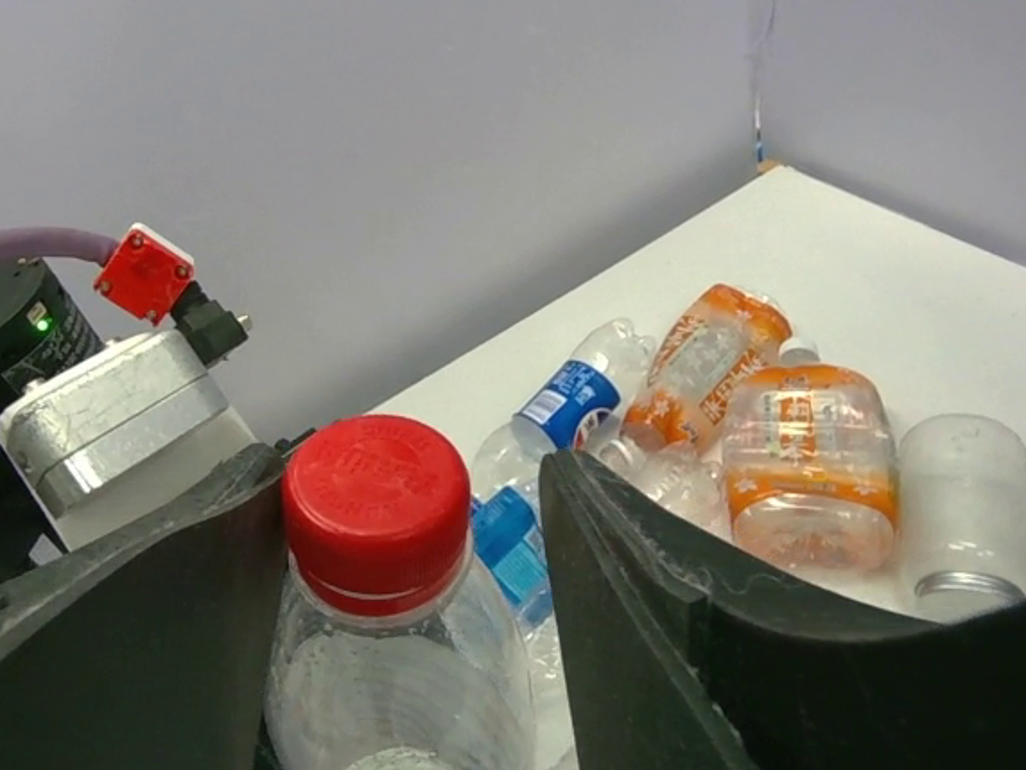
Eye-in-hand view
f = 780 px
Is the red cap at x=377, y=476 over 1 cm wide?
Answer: Yep
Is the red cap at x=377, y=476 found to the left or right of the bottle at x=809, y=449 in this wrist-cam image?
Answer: left
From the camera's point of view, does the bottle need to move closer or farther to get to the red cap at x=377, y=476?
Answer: closer
